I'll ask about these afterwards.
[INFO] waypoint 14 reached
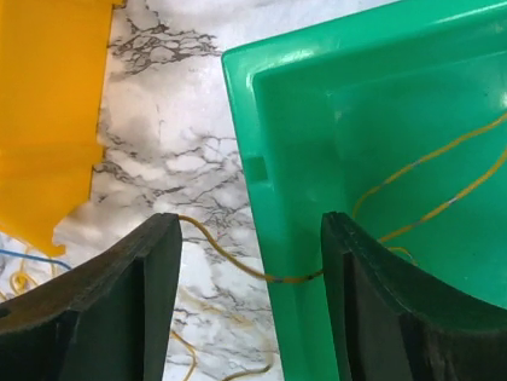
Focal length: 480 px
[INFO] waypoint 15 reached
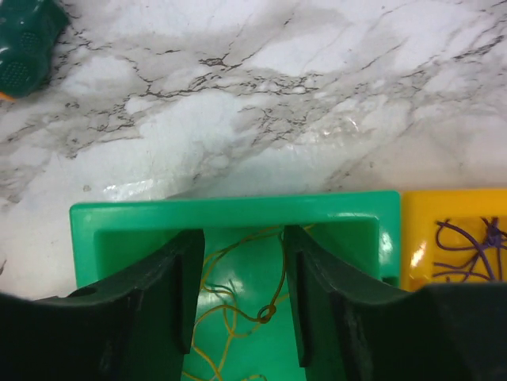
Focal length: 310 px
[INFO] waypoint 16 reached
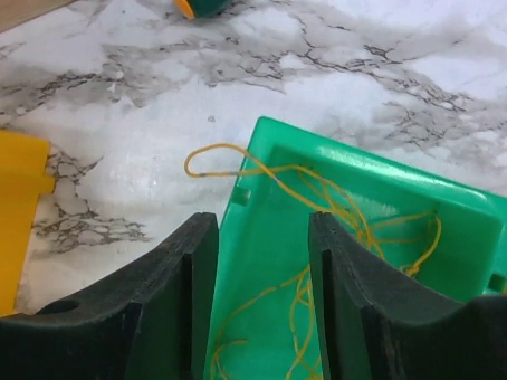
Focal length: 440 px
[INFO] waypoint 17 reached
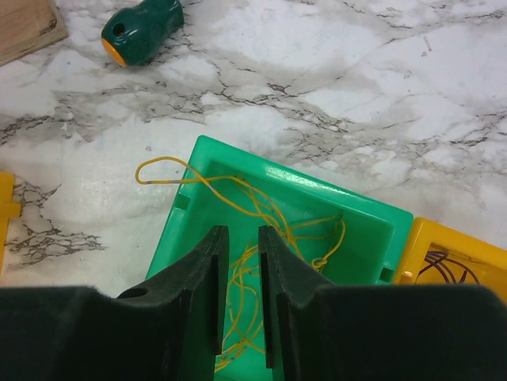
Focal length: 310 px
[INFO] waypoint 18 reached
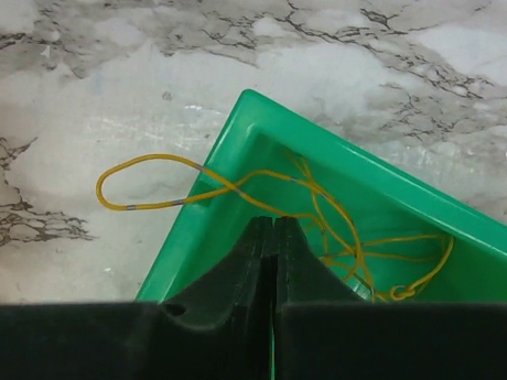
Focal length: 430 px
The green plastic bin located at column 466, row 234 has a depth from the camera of 129 mm.
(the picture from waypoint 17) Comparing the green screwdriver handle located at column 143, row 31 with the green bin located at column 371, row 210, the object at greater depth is the green screwdriver handle.
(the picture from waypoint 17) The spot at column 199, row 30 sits 238 mm from the camera.
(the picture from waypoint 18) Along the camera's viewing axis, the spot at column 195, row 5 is 210 mm out.
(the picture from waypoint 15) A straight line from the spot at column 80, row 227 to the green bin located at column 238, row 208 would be 57 mm long.
